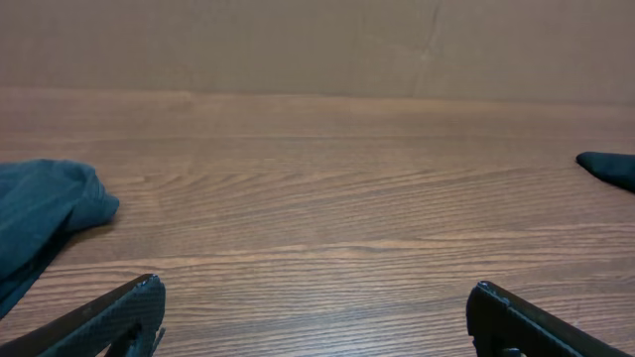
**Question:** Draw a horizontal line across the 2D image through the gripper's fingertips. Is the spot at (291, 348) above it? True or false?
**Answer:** False.

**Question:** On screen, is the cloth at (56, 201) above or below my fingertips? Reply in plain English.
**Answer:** In the photo, the cloth at (56, 201) is above the fingertips.

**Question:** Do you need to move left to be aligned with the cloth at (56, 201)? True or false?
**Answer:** True

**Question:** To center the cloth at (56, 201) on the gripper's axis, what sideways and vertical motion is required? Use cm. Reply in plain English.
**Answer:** Go 22.7 centimeters to the left and 6.7 centimeters down.

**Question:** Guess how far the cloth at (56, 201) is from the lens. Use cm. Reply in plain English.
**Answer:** Estimated at 27.6 centimeters.

